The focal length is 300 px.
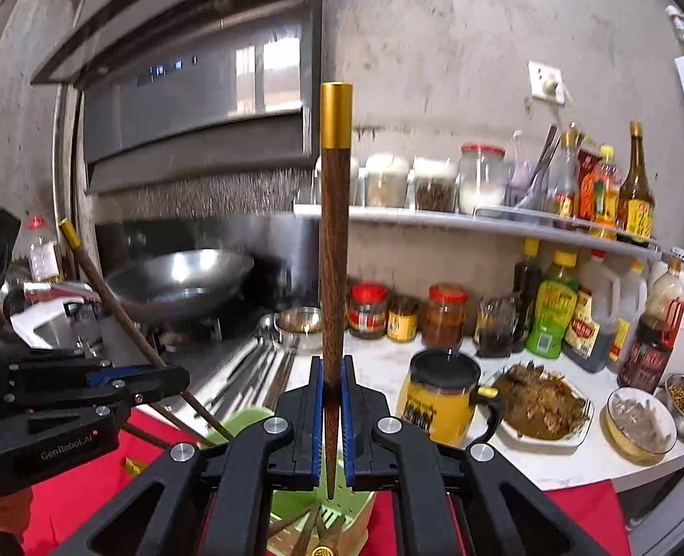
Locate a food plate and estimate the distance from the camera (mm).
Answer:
[541, 407], 374 mm

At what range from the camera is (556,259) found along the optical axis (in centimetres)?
52.0

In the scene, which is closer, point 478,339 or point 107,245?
point 478,339

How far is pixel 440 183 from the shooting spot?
49.7 centimetres

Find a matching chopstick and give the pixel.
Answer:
(335, 251)

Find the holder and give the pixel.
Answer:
[243,421]

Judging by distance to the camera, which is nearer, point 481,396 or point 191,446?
point 191,446

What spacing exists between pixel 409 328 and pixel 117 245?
3.345 ft

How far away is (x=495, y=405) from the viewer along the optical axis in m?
0.276

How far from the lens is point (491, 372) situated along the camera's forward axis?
1.720ft

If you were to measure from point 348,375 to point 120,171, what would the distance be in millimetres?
1024

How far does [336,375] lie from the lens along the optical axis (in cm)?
10.0

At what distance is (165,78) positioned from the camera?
1.890 ft

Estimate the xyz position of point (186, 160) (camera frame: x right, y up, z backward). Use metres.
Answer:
(-0.403, 0.314, -0.669)

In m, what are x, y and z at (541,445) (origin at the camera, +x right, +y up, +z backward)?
(0.294, -0.237, -0.315)

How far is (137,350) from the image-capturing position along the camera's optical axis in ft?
1.745

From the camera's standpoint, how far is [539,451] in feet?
1.042

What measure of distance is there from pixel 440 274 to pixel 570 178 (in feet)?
1.185

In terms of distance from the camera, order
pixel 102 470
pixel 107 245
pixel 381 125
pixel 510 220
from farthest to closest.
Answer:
pixel 107 245, pixel 381 125, pixel 510 220, pixel 102 470

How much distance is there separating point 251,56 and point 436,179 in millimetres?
498
